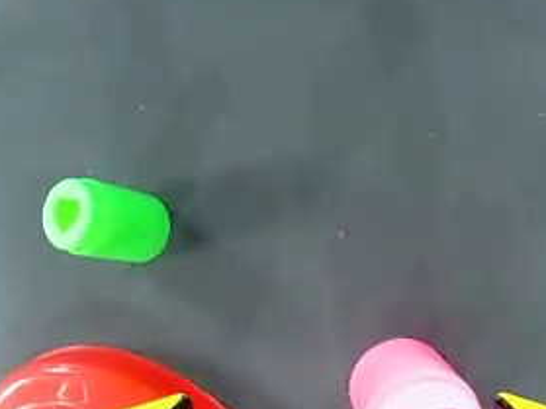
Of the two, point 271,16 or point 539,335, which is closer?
point 539,335

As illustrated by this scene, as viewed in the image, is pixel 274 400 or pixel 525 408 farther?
pixel 274 400

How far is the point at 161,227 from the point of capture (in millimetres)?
162

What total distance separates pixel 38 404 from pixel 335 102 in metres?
0.179

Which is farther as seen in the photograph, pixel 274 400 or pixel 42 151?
pixel 42 151

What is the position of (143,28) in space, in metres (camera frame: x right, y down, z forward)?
(-0.067, -0.088, 0.187)

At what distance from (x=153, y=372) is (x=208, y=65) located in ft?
0.427

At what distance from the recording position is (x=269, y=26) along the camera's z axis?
175 mm

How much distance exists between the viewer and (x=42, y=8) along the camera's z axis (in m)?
0.206

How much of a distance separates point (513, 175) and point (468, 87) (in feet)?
0.137

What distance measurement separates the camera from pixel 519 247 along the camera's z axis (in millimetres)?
141

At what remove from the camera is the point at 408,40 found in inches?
6.41

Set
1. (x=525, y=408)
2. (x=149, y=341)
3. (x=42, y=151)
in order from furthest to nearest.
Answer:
(x=42, y=151)
(x=149, y=341)
(x=525, y=408)

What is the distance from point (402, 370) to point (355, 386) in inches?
1.22

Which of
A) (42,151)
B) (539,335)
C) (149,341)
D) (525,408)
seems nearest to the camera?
(525,408)

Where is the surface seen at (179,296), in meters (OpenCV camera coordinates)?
(-0.039, 0.036, 0.162)

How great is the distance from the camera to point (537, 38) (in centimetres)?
15.3

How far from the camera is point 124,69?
0.185 metres

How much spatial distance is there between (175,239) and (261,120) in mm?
59

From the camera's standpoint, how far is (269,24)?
17.5cm

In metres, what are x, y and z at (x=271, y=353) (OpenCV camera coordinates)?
(-0.002, 0.057, 0.152)

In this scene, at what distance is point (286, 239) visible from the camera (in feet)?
0.518

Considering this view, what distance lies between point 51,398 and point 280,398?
99 millimetres
